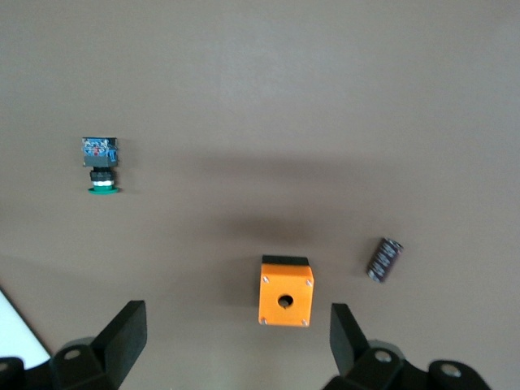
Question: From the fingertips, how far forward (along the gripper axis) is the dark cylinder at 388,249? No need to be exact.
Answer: 0.29 m

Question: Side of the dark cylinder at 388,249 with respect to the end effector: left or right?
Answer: Right

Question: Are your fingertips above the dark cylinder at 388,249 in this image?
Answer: No

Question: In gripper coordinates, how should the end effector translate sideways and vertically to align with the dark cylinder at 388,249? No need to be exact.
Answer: Right 0.20 m, down 0.05 m

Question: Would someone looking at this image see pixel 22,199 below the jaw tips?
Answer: No

